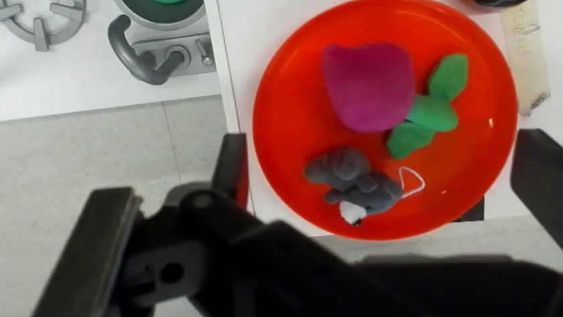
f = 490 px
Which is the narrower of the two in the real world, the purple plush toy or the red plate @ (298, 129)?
The purple plush toy.
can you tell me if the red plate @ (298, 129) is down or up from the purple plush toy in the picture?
Down.
